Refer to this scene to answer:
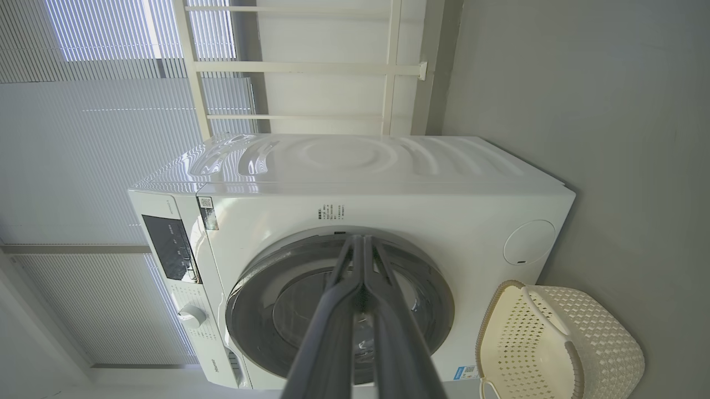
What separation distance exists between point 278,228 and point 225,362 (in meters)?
0.36

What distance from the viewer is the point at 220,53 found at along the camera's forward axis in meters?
0.93

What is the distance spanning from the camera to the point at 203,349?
0.56 metres

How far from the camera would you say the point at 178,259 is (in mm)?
471

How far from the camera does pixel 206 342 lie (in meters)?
0.55

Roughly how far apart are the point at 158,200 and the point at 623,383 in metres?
0.71

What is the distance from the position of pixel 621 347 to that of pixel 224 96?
46.40 inches

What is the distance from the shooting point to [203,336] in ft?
1.79

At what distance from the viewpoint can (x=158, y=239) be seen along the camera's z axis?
0.45 m

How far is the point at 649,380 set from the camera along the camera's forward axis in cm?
34.2

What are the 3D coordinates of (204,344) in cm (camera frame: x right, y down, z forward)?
(-30.7, 30.4, 55.4)

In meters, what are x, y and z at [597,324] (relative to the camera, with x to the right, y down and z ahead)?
(0.331, 0.174, 0.360)

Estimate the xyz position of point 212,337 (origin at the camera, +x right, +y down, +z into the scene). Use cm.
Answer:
(-28.4, 28.2, 54.4)

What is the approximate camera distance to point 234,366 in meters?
0.58

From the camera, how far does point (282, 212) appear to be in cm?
42.8
